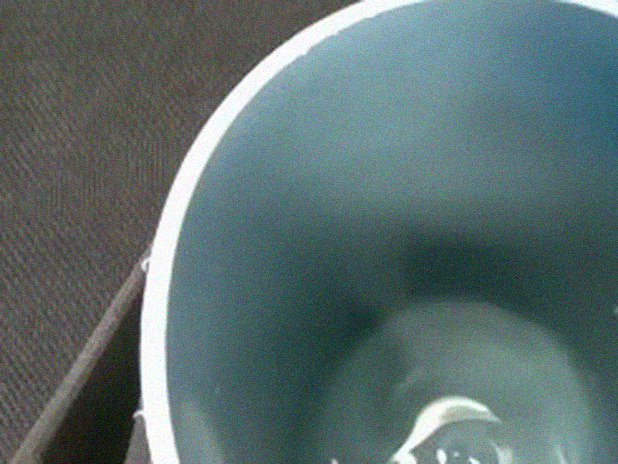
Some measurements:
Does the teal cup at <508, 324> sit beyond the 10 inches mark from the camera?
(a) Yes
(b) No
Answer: (b)
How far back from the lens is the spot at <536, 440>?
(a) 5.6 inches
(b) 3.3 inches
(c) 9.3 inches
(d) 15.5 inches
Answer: (a)
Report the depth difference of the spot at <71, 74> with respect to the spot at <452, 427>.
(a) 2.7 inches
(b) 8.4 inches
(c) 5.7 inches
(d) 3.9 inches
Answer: (a)
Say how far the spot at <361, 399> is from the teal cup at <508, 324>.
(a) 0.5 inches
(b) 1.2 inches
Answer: (b)
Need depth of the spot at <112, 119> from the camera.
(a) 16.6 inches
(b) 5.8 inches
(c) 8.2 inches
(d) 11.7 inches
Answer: (c)
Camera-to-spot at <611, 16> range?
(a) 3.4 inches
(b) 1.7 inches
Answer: (a)
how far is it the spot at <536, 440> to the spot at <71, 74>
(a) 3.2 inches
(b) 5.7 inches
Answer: (b)
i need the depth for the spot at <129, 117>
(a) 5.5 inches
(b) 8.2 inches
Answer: (b)
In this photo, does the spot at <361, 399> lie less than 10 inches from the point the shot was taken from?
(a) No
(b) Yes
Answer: (b)
